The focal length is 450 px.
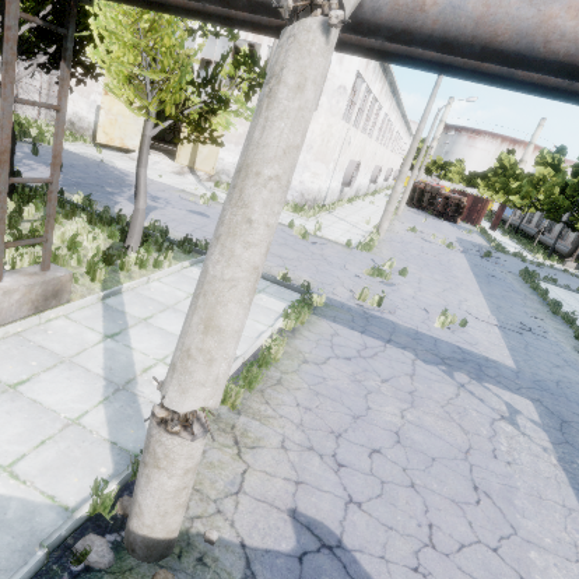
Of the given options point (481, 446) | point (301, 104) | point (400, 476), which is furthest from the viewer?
point (481, 446)

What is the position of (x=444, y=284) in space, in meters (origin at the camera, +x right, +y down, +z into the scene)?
(6.15, -0.16, 19.03)

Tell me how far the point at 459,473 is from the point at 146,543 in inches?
190

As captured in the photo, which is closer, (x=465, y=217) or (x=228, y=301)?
(x=228, y=301)

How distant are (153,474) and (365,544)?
106 inches

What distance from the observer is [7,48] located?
544 cm

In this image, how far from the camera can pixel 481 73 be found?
4955 mm

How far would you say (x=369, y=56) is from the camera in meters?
5.28

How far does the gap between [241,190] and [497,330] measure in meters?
13.5

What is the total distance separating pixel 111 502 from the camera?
403 centimetres

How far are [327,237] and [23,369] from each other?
16572mm

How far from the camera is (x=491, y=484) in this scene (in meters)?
6.79

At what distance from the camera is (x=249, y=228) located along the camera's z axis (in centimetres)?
325

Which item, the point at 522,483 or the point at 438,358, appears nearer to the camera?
the point at 522,483

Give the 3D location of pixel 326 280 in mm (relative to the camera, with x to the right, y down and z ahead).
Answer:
(1099, -267, 14450)

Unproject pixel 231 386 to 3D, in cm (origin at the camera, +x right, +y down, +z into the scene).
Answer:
(-86, 141, 638)

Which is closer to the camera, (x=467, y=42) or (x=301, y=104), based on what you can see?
(x=301, y=104)

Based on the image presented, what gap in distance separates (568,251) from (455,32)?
40683 millimetres

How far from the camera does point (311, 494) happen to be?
17.6 feet

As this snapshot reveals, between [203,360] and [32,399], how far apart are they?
10.8 feet

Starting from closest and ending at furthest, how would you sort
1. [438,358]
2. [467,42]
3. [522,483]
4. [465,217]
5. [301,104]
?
[301,104]
[467,42]
[522,483]
[438,358]
[465,217]

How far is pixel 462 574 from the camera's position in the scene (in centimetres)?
501

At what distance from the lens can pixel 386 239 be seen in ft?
85.0
